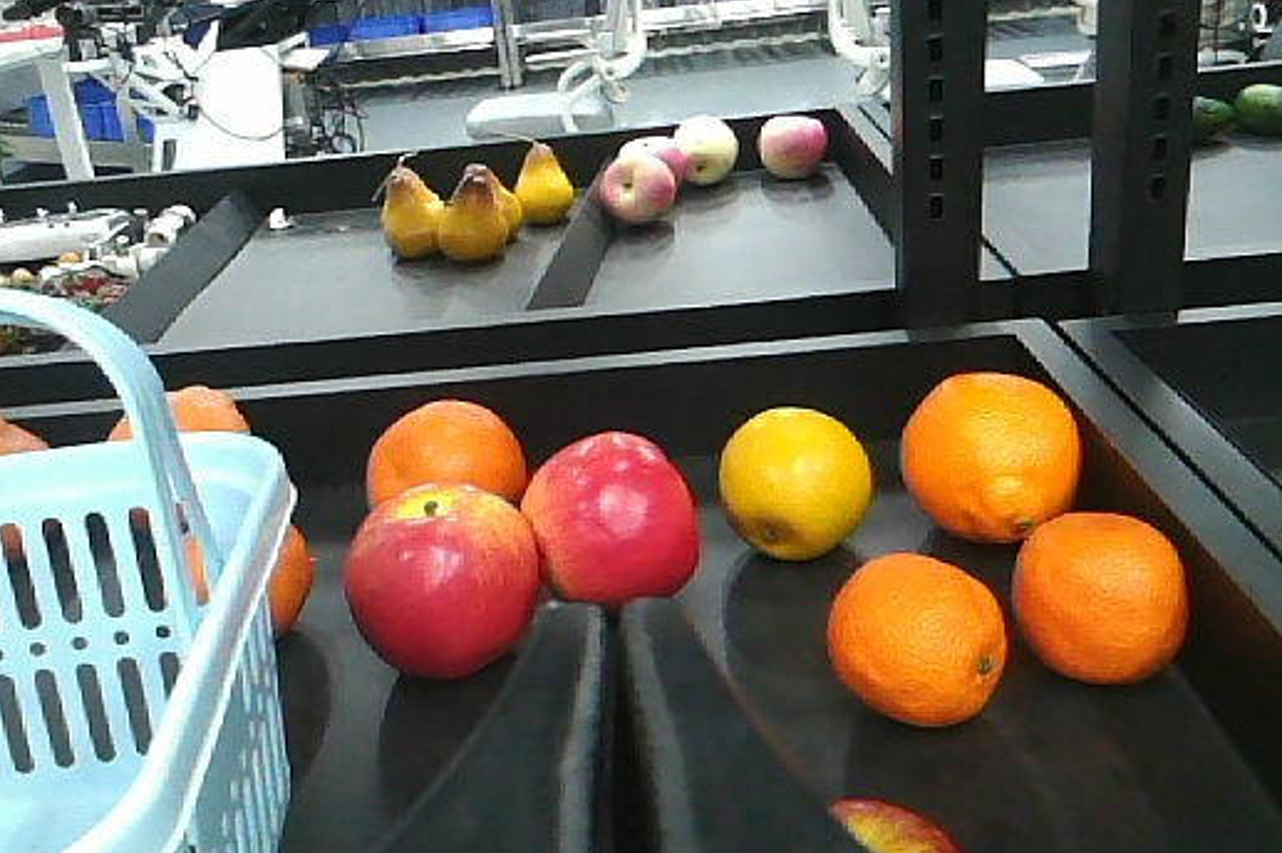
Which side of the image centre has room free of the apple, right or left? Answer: right
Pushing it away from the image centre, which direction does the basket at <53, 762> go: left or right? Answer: left
